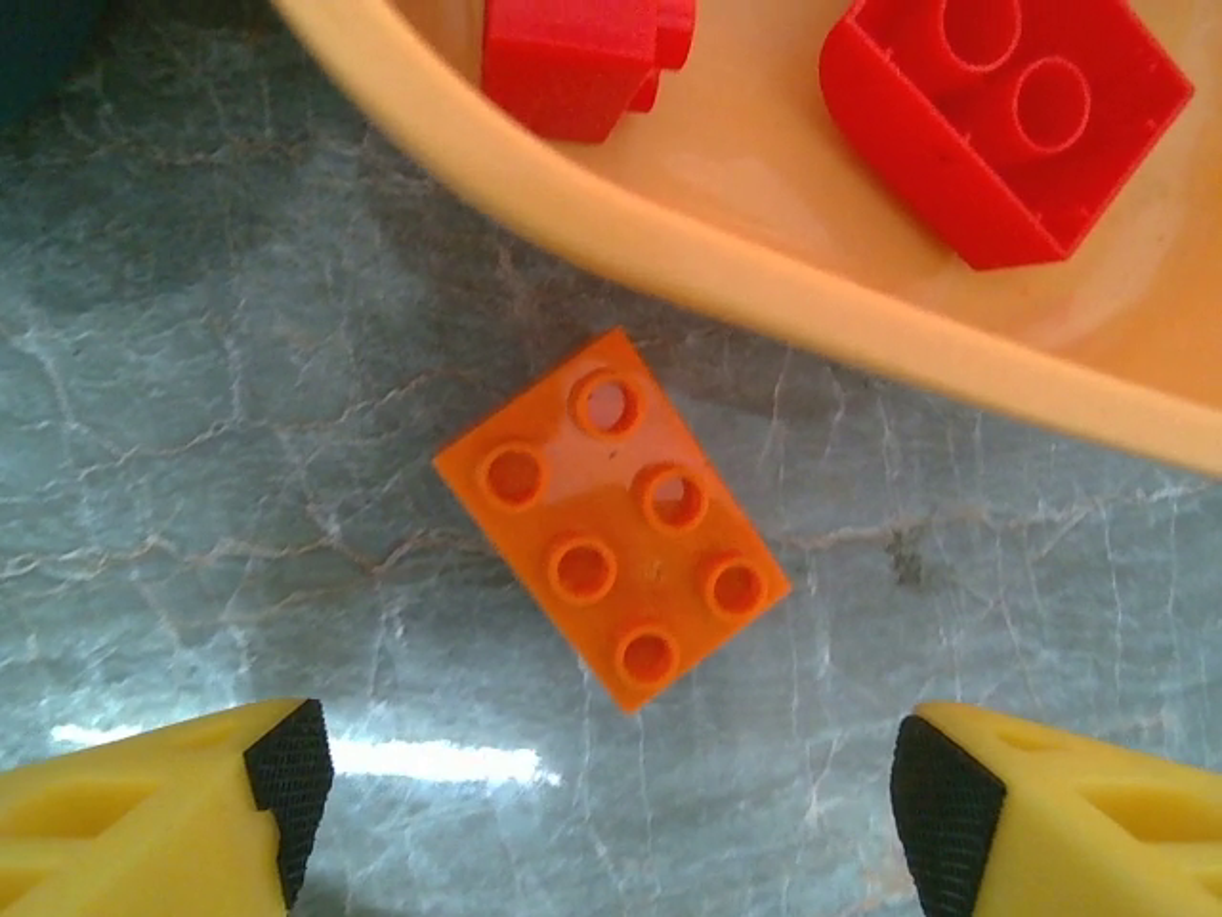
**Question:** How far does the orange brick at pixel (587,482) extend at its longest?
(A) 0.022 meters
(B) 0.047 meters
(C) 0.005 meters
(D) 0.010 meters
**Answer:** (B)

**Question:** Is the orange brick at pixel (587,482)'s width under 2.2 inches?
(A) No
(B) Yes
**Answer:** (B)

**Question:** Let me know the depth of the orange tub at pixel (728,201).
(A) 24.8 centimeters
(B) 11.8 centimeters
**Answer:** (B)

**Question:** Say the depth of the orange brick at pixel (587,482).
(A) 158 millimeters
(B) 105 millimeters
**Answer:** (B)

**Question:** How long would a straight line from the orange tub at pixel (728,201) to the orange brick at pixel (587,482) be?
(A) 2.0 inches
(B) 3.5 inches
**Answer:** (A)

